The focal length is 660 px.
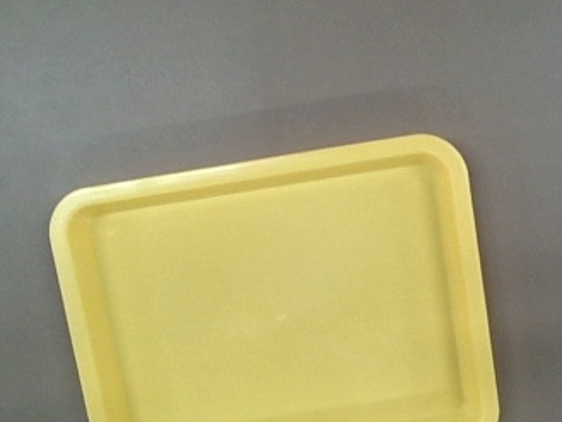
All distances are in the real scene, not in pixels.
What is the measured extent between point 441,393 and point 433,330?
5.6cm

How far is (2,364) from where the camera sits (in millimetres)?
589

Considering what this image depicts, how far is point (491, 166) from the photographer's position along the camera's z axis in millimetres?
530

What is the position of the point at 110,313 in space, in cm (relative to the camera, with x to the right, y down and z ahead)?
(-14.3, 8.7, 57.3)

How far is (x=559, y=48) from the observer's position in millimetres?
516

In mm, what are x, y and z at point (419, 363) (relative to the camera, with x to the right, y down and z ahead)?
(118, 129, 550)

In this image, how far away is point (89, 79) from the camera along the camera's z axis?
559 millimetres

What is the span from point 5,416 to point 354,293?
0.32 metres

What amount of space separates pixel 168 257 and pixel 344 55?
22.0cm

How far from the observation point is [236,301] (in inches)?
22.10

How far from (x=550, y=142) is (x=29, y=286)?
0.45 m

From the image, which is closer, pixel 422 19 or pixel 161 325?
pixel 422 19

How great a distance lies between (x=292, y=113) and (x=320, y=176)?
0.06m

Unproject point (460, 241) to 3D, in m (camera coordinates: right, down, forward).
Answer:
(0.142, 0.024, 0.511)

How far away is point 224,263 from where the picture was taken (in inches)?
22.03

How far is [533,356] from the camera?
0.54 m

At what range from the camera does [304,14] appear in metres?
0.54

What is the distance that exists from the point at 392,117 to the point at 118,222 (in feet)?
0.80

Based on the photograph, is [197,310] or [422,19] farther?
[197,310]

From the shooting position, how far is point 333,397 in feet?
1.84

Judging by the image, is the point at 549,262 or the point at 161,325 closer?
the point at 549,262
